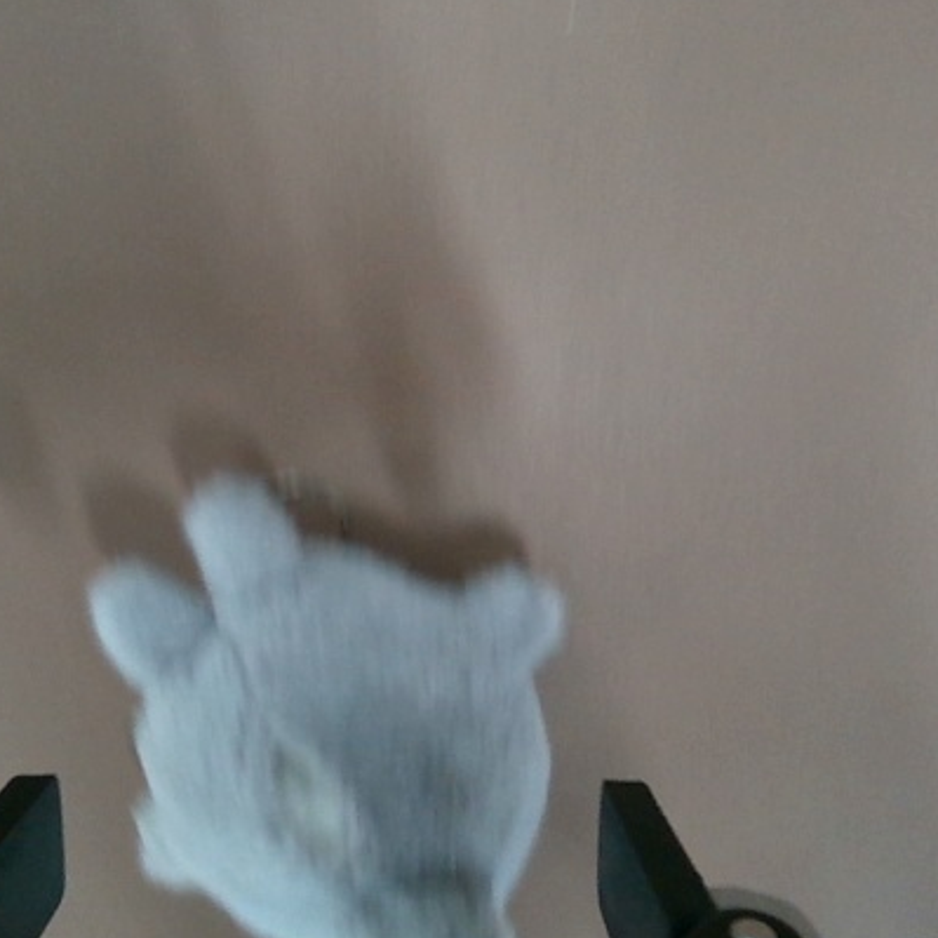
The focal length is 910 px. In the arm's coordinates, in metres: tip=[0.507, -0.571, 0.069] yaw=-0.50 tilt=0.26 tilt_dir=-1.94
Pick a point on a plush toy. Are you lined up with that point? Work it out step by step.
Plush toy: at (342, 741)
Going straight down, the gripper lands at: (334, 705)
Offset right in the image ≈ 0.001 m
Offset up in the image ≈ -0.008 m
Image right, in the arm's axes = (cos(yaw), sin(yaw)) = (cos(-0.50), sin(-0.50)) = (0.878, -0.479)
Image up, in the arm's axes = (-sin(yaw), cos(yaw)) = (0.479, 0.878)
Move = offset right * image right + offset up * image up = 0.001 * (0.878, -0.479) + (-0.008) * (0.479, 0.878) = (-0.003, -0.008) m
New position = tip + move = (0.507, -0.571) + (-0.003, -0.008) = (0.504, -0.579) m
Length of the move = sqrt((-0.003)^2 + (-0.008)^2) = 0.009 m
Lined up (within 0.02 m)? 0.009 < 0.02, so yes
